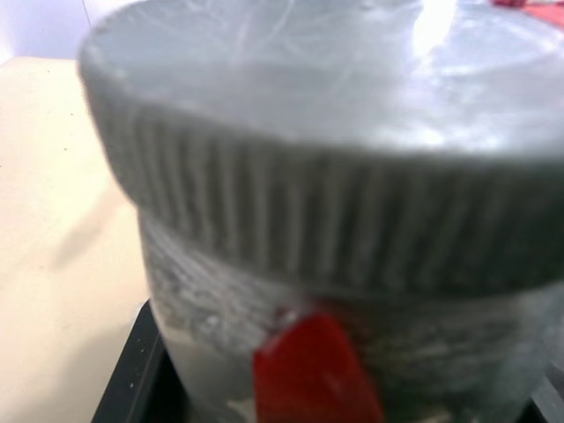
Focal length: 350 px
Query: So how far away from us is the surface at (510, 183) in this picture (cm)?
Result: Its depth is about 11 centimetres.
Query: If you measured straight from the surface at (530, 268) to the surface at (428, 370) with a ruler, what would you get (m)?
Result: I'd say 0.07 metres.
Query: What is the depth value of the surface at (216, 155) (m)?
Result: About 0.12 metres.
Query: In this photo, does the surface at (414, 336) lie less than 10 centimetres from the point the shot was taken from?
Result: yep
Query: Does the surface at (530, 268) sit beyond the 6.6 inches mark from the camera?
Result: nope
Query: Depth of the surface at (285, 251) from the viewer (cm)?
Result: 11 centimetres.
